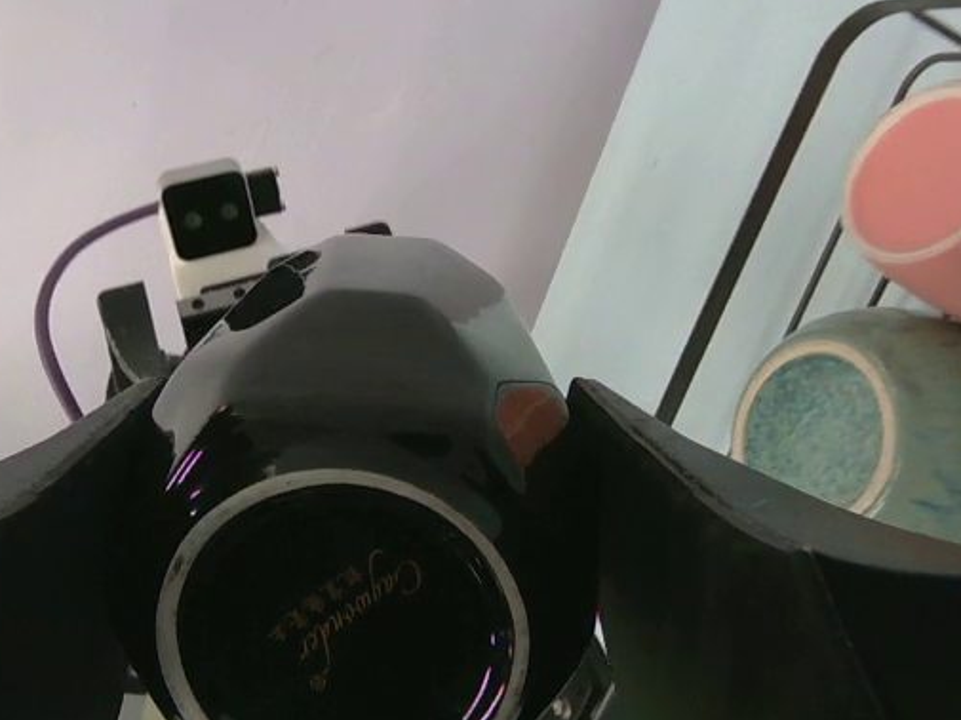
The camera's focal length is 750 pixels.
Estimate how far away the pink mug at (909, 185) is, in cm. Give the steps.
Physical size ≈ 6.1 cm
Edges: (909, 98), (909, 290)
Size in the image = 290 - 98 = 192 px
Distance from the camera = focal length · physical size / size in the image = 750 · 6.1 / 192 = 23.8 cm
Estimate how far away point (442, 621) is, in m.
0.092
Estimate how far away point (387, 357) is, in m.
0.099
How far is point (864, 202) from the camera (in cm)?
23.9
